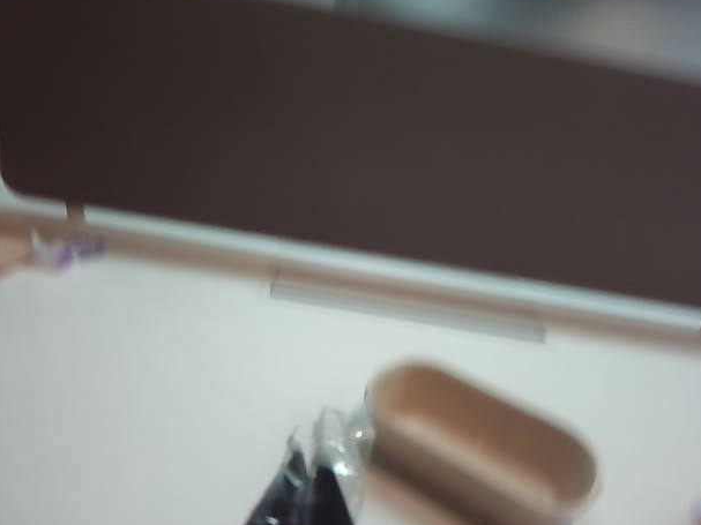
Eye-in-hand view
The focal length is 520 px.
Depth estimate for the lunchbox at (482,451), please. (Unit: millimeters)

Approx. 467 mm

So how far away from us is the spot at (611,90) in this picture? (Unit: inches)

Approx. 26.7 in

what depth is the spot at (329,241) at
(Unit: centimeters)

Approx. 79.3 cm

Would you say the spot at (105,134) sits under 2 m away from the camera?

Yes

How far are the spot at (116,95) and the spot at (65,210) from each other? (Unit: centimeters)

Approx. 22.8 cm

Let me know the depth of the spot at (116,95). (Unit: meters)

Approx. 0.714 m

